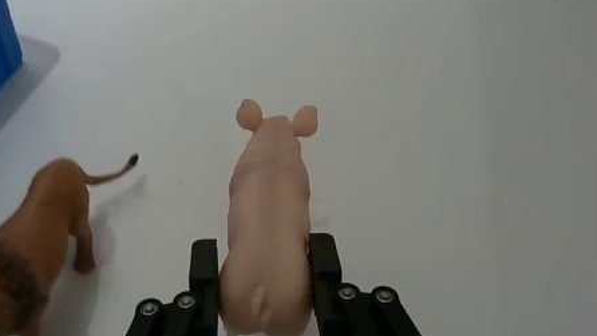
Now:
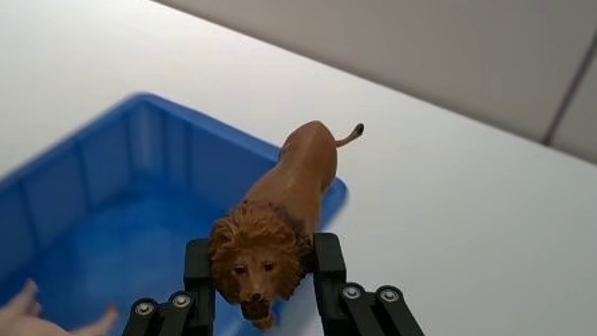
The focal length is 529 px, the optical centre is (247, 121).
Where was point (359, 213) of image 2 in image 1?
[83, 6]
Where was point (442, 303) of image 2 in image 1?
[170, 70]
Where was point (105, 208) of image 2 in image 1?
out of view
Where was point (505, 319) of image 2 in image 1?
[236, 70]
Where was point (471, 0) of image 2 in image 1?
out of view
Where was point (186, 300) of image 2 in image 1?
on the gripper
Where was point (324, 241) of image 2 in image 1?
on the gripper
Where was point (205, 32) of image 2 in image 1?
out of view
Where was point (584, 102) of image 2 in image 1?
out of view
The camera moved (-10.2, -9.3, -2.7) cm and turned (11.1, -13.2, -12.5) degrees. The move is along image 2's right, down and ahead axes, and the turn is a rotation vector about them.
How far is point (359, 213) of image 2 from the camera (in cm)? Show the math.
In image 1: (83, 6)
Lens distortion: small
Corrected for the turn = (83, 6) rotated by (-11.1, 13.2, 12.5) degrees = (228, 95)
Disparity in x = 228 - 359 = -131 px
Pixels from centre = 228 - 247 = -19 px
Depth = (focal length * move right - pixels from centre * move ahead) / disparity = (529 * (-10.2) - (-19) * (-2.7)) / (-131) = (-5395.8 - 51.3) / (-131) = -5447.1 / (-131) = 41.6 cm
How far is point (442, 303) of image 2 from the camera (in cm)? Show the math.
In image 1: (170, 70)
Lens distortion: small
Corrected for the turn = (170, 70) rotated by (-11.1, 13.2, 12.5) degrees = (294, 170)
Disparity in x = 294 - 442 = -148 px
Pixels from centre = 294 - 247 = 47 px
Depth = (focal length * move right - pixels from centre * move ahead) / disparity = (529 * (-10.2) - 47 * (-2.7)) / (-148) = (-5395.8 - (-126.9)) / (-148) = -5268.9 / (-148) = 35.6 cm
